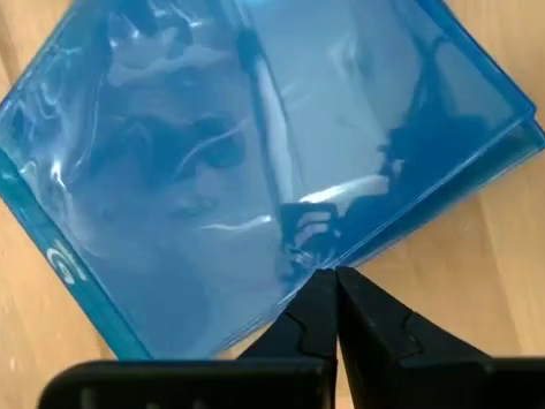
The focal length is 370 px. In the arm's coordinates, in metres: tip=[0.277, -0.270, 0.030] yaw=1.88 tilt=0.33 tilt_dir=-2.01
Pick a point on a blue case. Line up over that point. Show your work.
Blue case: at (226, 139)
Spot straight below the gripper: (339, 262)
Gap right in the image ≈ -0.041 m
Gap up in the image ≈ 0.042 m
Image right, in the arm's axes = (cos(yaw), sin(yaw)) = (cos(1.88), sin(1.88)) = (-0.304, 0.953)
Image up, in the arm's axes = (-sin(yaw), cos(yaw)) = (-0.953, -0.304)
Move = gap right · image right + gap up · image up = -0.041 · (-0.304, 0.953) + 0.042 · (-0.953, -0.304) = (-0.028, -0.052) m
New position = tip + move = (0.277, -0.270) + (-0.028, -0.052) = (0.249, -0.322) m
Distance to move = √((-0.028)² + (-0.052)²) = 0.059 m
Lined up before the move (within 0.02 m)? 0.059 ≥ 0.02, so no
